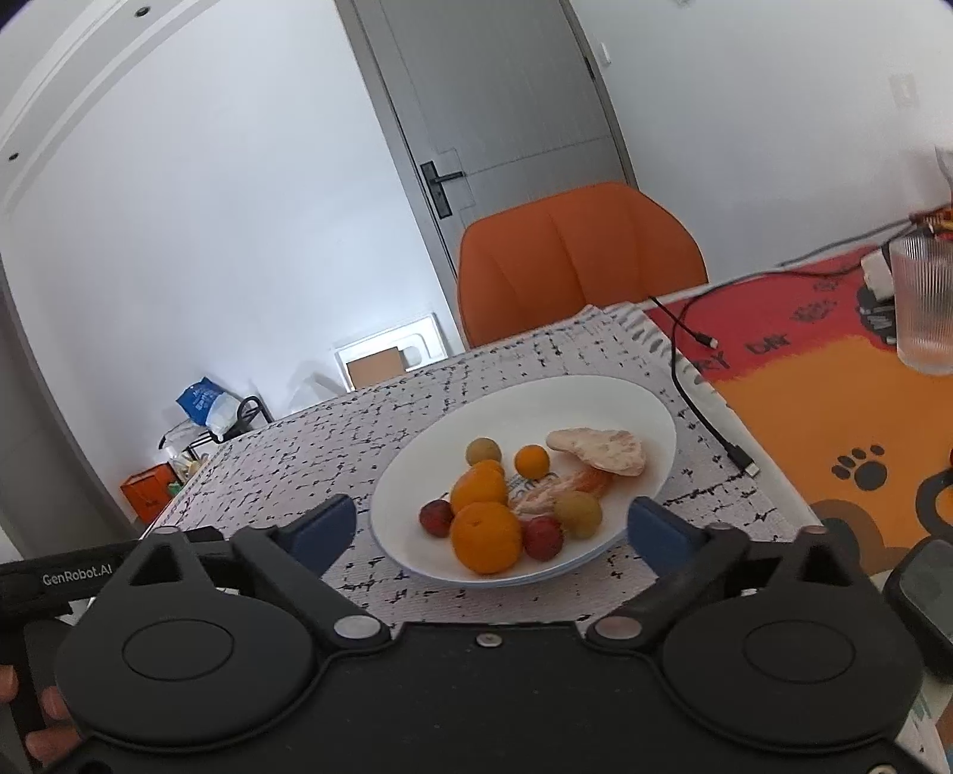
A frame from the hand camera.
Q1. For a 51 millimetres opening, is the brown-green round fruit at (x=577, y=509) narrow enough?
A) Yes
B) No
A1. A)

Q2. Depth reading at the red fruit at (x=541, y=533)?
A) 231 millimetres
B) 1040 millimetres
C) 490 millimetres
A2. A)

